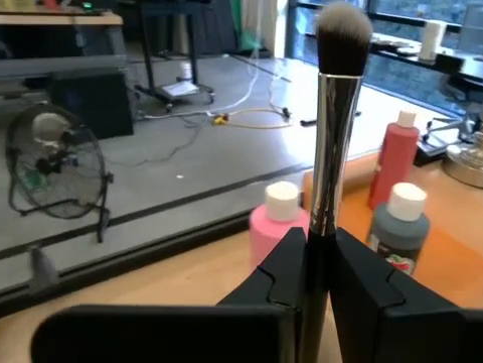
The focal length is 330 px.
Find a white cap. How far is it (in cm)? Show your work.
Location: (407, 201)
Opposite edges: (401, 220), (412, 184)
Size in pixels = sqrt((412 - 401)^2 + (220 - 184)^2) = 38 px
Real size: about 3.3 cm
Distance from the camera = focal length * real size / size in pixels = 330 * 3.3 / 38 = 28.7 cm
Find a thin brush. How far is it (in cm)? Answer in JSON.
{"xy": [344, 26], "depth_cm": 6.9}
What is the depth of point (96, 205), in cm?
163.1
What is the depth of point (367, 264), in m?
0.077
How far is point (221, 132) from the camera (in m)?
2.727
